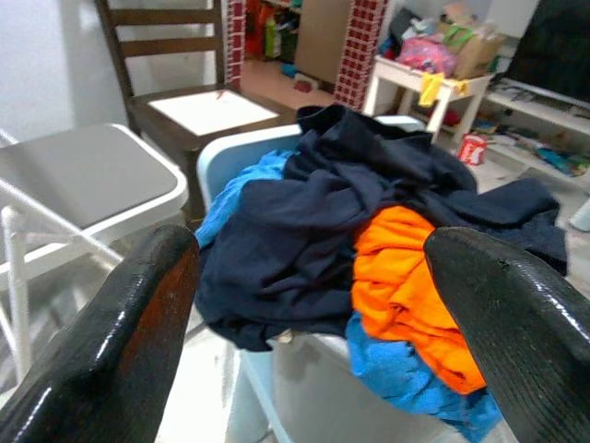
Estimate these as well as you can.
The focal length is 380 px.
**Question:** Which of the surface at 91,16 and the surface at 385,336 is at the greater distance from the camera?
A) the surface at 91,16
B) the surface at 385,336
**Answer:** A

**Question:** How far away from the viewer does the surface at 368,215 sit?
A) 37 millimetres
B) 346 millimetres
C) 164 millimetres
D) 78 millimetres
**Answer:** B

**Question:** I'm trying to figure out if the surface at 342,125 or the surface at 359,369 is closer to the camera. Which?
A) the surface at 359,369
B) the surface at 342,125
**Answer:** A

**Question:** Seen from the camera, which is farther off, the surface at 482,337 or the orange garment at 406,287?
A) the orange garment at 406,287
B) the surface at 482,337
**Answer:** A

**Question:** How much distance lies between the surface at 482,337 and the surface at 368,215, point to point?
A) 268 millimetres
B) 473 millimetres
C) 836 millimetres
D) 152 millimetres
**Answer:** A

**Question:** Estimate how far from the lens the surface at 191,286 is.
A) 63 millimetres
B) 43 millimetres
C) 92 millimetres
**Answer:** C

